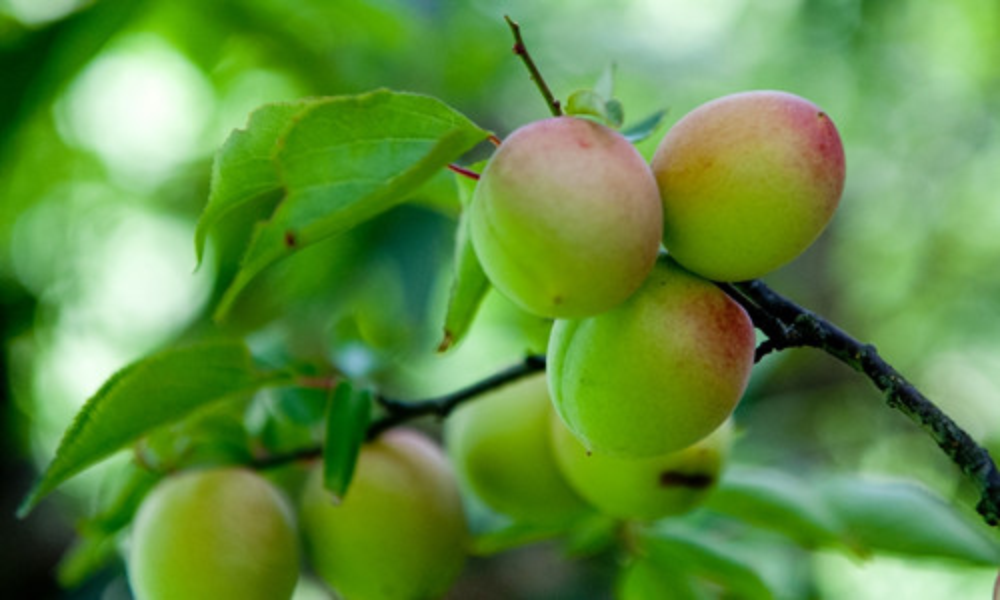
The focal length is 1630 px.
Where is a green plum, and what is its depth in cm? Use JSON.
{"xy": [653, 367], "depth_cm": 31.2}
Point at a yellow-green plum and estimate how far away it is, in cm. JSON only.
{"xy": [567, 219], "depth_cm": 29.4}
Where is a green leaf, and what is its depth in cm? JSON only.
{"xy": [351, 169], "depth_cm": 30.8}
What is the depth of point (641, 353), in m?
0.312
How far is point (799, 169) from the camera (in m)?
0.308
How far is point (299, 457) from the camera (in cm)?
44.3
